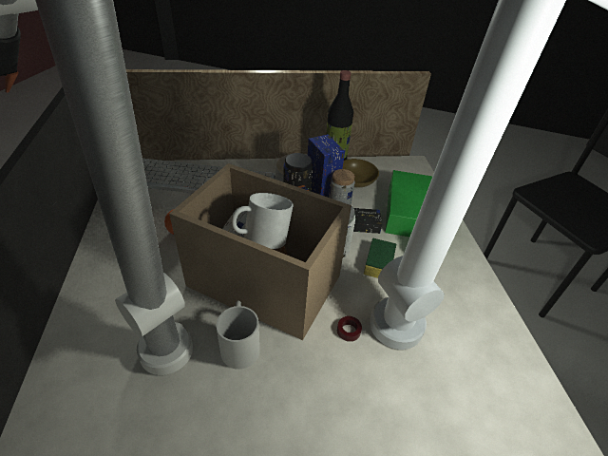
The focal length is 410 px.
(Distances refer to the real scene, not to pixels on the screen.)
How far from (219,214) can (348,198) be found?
13.94 inches

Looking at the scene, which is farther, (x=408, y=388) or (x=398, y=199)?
(x=398, y=199)

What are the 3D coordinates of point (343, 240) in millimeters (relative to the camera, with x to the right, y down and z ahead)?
(85, 28, 876)

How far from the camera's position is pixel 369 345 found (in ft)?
2.767

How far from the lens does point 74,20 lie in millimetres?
331

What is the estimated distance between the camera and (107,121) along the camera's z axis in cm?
40.4

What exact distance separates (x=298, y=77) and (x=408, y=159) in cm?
45.5

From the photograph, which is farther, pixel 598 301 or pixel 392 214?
pixel 598 301

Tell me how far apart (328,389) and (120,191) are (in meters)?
0.527

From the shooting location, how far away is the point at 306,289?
731 millimetres

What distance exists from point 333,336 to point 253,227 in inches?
11.24

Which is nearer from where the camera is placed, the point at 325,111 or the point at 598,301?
the point at 325,111

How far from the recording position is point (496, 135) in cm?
54.0

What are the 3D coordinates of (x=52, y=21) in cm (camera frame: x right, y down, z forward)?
(-20.6, -16.9, 33.3)

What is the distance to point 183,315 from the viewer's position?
873 mm

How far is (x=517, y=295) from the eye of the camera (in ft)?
6.528

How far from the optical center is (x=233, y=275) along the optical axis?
81.5cm
